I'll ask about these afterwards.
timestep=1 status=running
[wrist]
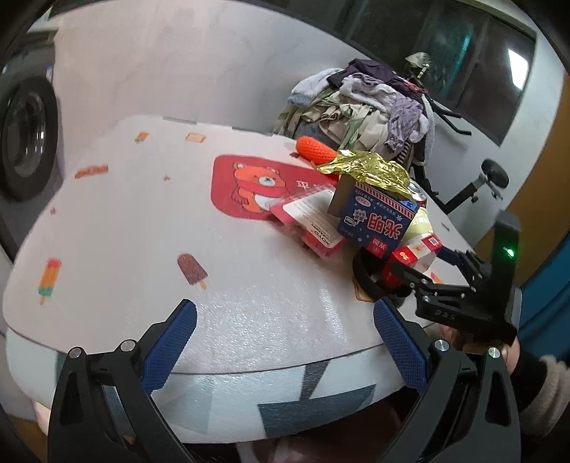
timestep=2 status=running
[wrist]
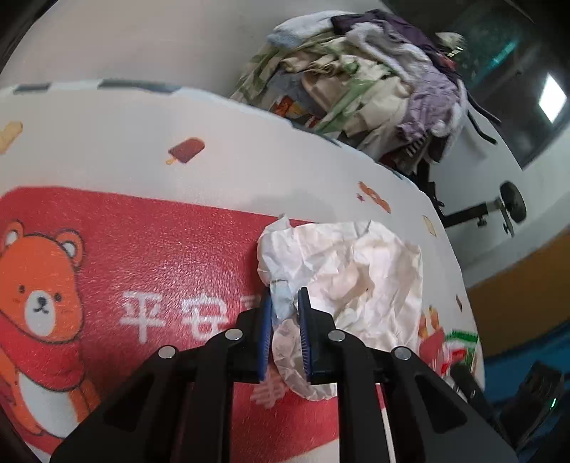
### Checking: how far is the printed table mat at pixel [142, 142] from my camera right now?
14.0 cm

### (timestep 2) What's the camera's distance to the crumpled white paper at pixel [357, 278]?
13.4 cm

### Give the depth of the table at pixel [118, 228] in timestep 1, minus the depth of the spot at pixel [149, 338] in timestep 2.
10.0 cm

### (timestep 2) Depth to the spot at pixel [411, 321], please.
12.4 cm

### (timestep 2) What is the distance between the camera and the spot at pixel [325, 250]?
13.5 cm

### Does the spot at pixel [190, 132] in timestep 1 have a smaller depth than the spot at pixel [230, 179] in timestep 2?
No

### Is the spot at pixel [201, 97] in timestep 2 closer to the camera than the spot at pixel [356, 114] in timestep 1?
Yes

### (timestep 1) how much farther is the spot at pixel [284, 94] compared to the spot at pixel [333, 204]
72.0 cm

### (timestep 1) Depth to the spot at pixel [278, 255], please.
24.3 cm

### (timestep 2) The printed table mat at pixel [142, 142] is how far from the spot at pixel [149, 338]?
14.5 cm

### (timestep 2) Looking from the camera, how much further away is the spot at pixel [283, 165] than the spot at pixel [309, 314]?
11.6 cm

